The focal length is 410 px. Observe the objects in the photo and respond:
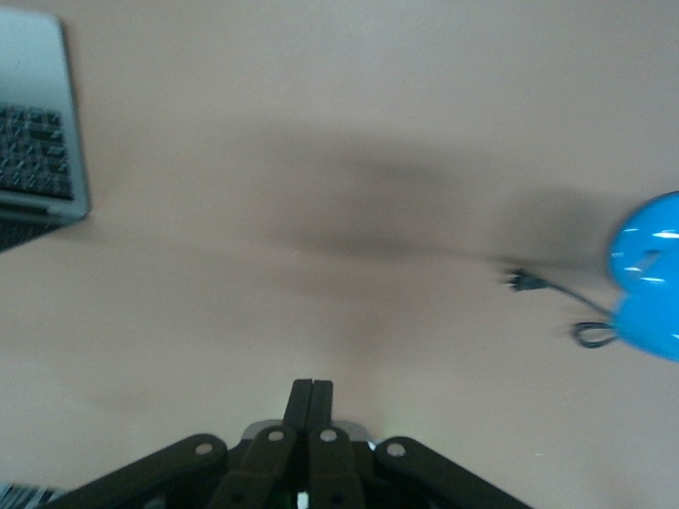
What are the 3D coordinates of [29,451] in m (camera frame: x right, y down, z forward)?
(-0.542, 0.338, 0.705)

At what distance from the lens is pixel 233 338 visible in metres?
0.57

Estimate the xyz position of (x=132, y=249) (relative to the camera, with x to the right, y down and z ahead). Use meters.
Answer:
(-0.267, -0.008, 0.519)

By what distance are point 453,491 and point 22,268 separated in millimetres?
636

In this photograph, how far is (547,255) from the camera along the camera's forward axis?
0.49 m

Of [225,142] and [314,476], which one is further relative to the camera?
[225,142]

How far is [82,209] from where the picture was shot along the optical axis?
1.605ft

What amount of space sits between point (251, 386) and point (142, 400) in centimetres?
18.2

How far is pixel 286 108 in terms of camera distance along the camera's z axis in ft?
1.43

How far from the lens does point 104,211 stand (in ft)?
1.63

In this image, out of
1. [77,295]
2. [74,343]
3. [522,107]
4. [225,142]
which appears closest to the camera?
[522,107]

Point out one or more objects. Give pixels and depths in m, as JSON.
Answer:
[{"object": "laptop", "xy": [38, 138], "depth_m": 0.454}]

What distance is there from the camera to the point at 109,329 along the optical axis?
0.58m

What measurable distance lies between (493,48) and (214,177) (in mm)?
325

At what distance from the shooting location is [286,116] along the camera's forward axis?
439mm

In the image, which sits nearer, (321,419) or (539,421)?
(321,419)

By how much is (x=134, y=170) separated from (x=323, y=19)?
10.59 inches

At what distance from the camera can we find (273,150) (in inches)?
17.92
